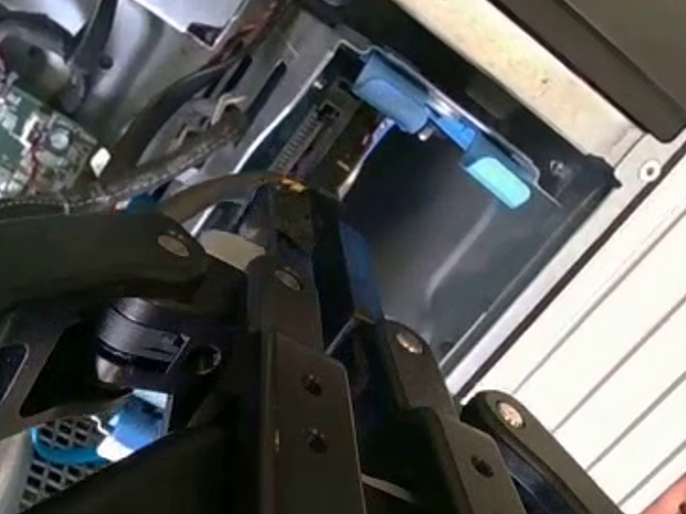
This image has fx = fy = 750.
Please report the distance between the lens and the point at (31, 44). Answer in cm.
Roughly 26.4 cm.
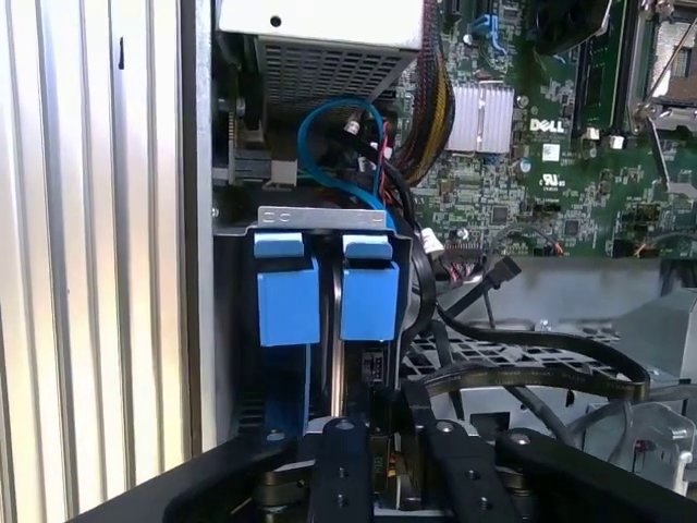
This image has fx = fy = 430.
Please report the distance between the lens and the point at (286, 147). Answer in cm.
Roughly 20.7 cm.
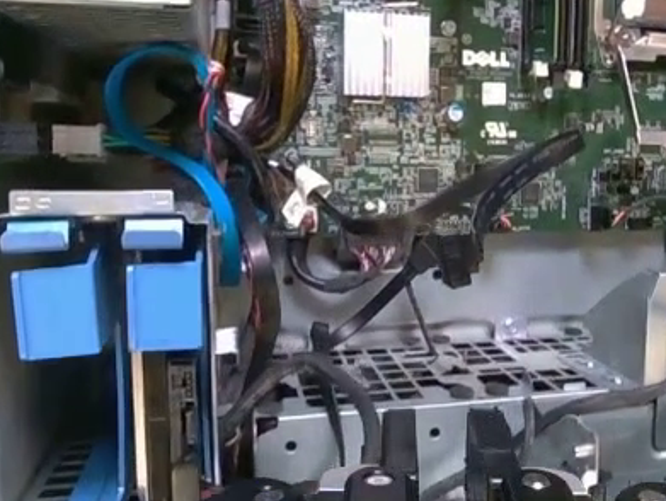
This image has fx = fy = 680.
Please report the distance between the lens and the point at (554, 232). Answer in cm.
Roughly 37.6 cm.
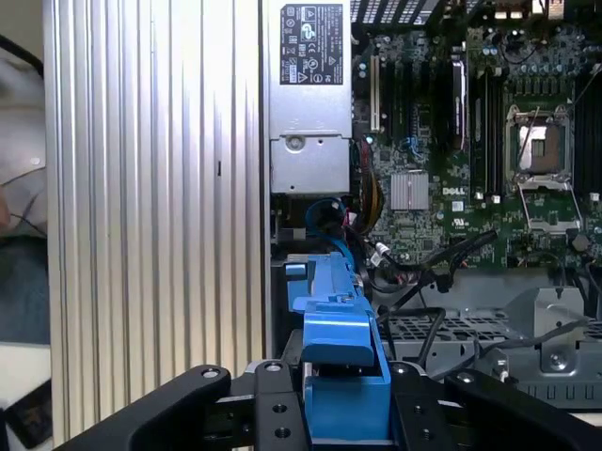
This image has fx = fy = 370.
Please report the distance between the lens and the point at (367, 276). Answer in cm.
Roughly 34.8 cm.
